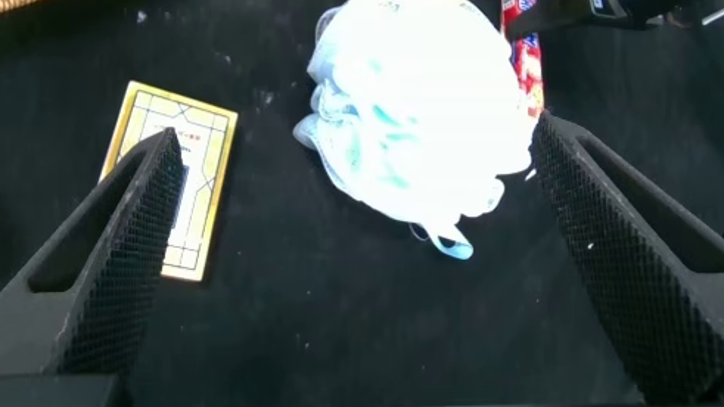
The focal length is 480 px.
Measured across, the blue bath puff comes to 150 mm.
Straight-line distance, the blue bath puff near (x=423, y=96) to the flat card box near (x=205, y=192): 129 mm.
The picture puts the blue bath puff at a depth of 249 mm.
